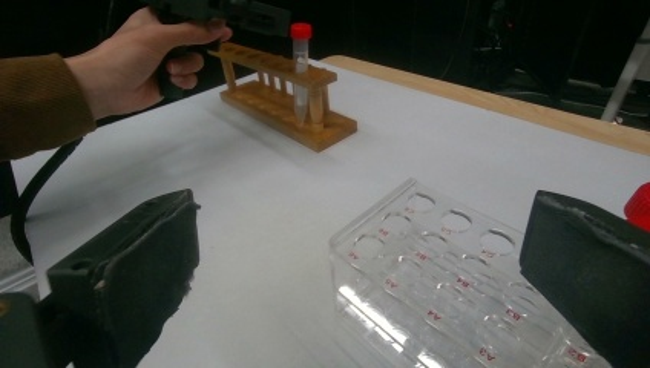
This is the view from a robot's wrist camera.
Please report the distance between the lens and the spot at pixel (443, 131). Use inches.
15.9 inches.
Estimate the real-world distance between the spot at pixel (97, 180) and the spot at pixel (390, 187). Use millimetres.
334 millimetres.
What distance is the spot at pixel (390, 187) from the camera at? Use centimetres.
33.0 centimetres.
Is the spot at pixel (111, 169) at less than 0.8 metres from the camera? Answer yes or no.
Yes.
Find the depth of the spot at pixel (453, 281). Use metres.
0.161 metres.
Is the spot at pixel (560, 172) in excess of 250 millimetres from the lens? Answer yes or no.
Yes.
